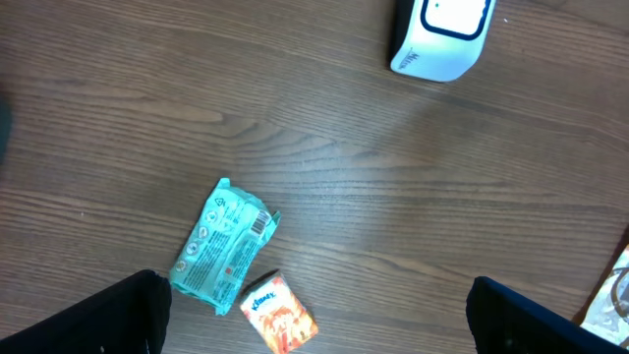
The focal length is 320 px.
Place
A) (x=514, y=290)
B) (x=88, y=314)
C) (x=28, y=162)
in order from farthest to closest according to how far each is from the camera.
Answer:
(x=514, y=290)
(x=28, y=162)
(x=88, y=314)

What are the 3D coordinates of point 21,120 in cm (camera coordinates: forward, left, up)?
(32.2, 30.1, 5.9)

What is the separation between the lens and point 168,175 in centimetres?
34.4

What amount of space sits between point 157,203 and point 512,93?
0.460 meters

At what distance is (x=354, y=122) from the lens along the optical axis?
382 mm

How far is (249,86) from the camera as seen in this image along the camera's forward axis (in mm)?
363

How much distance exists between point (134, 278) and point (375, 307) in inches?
13.32

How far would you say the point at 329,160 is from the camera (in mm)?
374

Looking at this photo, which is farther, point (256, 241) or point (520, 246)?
point (520, 246)

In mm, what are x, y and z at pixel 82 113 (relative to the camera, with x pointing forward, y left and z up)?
(332, 246, 68)

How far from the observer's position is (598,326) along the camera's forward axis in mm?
423

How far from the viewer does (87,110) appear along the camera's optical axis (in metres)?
0.333

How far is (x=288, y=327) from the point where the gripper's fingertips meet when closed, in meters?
0.264

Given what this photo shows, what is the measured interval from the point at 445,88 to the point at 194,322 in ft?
1.330

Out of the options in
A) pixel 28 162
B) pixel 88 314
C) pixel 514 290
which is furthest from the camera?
pixel 514 290

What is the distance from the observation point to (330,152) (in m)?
0.375

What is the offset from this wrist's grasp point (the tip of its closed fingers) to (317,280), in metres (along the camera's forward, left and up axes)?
(0.270, -0.004, -0.084)

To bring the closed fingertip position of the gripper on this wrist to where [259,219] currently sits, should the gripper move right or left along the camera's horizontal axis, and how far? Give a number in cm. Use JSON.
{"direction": "left", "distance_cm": 5.8}

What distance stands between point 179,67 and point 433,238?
14.08 inches

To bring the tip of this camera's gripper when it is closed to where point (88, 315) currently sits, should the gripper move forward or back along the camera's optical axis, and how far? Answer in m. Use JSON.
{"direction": "back", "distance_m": 0.029}

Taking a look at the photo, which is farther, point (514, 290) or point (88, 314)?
point (514, 290)

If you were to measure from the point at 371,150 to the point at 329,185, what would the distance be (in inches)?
2.62

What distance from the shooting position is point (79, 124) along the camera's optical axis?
331 mm

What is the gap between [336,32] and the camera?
0.384 metres

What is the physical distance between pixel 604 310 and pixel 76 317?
0.588 m

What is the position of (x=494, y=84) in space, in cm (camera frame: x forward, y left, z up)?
(41.8, -23.6, 12.4)

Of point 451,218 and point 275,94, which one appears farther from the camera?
point 451,218
